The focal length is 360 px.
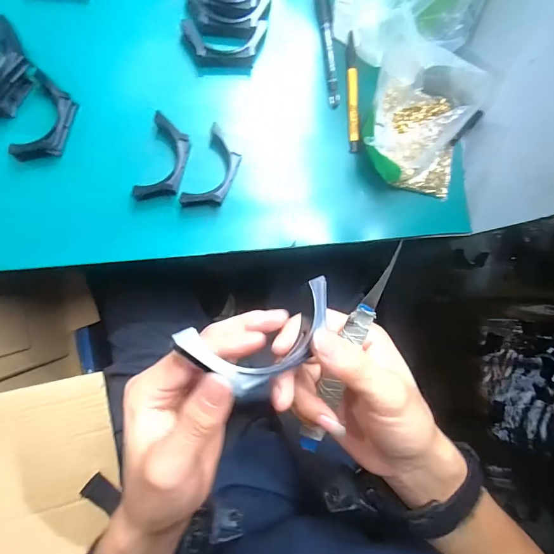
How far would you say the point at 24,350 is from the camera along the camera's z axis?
21.16 inches

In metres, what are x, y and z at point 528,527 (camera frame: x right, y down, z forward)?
(0.635, 0.632, 0.899)

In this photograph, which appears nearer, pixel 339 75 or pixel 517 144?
pixel 517 144

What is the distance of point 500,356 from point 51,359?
1.060 meters

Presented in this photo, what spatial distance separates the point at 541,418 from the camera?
97.0cm

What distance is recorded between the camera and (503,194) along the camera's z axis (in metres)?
0.371

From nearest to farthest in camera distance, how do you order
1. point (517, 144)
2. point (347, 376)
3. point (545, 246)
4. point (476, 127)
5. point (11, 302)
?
point (347, 376) < point (517, 144) < point (476, 127) < point (11, 302) < point (545, 246)

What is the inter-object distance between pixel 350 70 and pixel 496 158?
0.188m

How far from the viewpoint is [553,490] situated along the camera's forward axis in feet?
3.050

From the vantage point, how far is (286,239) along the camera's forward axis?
0.402 metres

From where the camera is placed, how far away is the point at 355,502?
0.854 feet

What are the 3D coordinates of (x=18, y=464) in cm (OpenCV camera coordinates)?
(-30.3, 22.0, 41.6)

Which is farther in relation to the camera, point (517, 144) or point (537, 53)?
point (517, 144)

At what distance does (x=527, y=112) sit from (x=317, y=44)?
0.763ft

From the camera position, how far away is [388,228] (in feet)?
1.316

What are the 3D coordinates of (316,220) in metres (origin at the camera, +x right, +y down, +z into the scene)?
(0.045, -0.064, 0.405)

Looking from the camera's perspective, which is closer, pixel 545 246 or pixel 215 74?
pixel 215 74

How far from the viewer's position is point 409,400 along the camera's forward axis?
0.200 meters

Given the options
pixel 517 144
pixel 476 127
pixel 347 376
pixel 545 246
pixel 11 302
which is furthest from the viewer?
pixel 545 246

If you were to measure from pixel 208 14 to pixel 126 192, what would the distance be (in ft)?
0.684

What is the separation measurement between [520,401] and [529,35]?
96.3 cm

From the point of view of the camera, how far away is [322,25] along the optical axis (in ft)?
1.338

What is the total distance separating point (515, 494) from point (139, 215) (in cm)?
113.8
